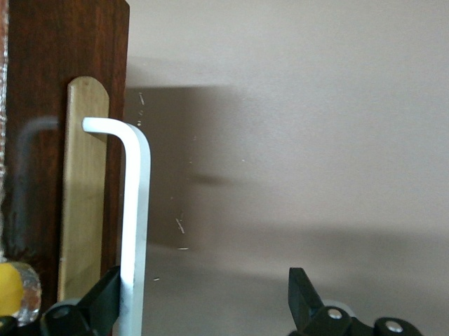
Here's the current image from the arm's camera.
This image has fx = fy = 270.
Operator: Find how much the white handle near x=135, y=209 is above or below the end effector axis, per the wrist camera. In inches, please. No need to be exact. Return JSON. Count down as positive.
Robot: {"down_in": -2}
Operator: The white handle near x=135, y=209, relative to the gripper: left side or right side? Return JSON.
Robot: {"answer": "left"}
Operator: the depth at the white handle near x=135, y=209? In inches, please. No need to be exact. Return JSON.
Robot: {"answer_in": 5}
